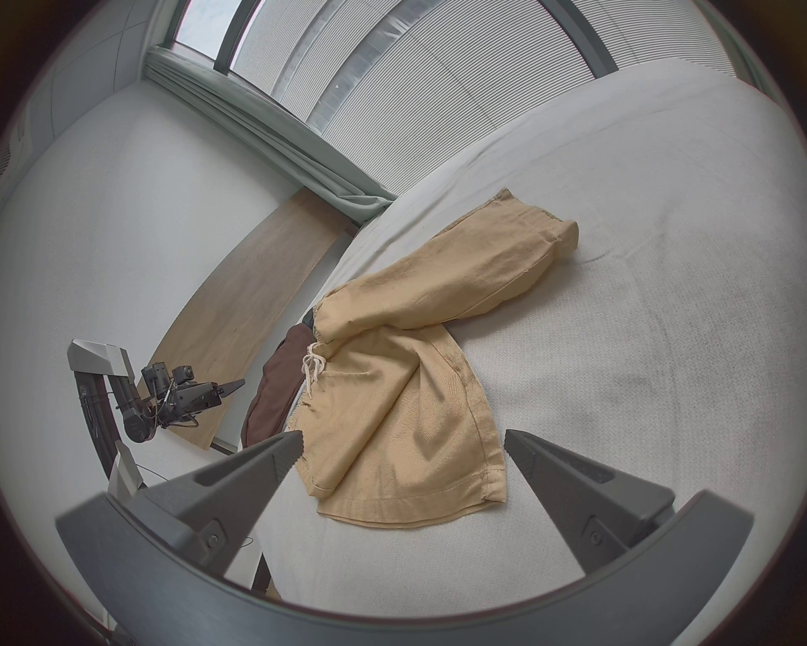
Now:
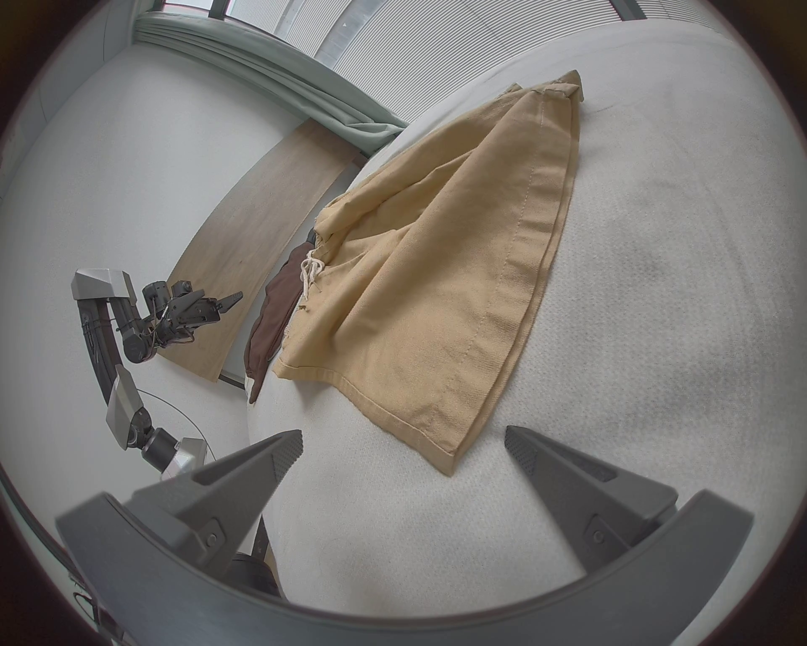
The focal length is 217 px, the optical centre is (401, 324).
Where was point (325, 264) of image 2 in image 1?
[327, 360]
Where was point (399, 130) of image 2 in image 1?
[388, 203]
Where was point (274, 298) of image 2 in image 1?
[273, 382]
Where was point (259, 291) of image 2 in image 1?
[253, 361]
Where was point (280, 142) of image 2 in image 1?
[276, 210]
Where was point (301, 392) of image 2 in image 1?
[316, 498]
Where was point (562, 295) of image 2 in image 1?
hidden
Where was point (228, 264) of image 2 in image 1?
[223, 332]
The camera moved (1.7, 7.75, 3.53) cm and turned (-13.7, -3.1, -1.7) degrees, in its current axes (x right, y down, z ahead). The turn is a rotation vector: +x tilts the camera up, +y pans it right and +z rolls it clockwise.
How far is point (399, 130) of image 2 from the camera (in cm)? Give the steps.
Same point in image 1: (388, 203)
Lens distortion: too large to triangulate
Depth ≈ 91.7 cm
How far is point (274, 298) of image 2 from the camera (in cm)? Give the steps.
Same point in image 1: (273, 382)
Lens distortion: too large to triangulate
Depth ≈ 49.3 cm
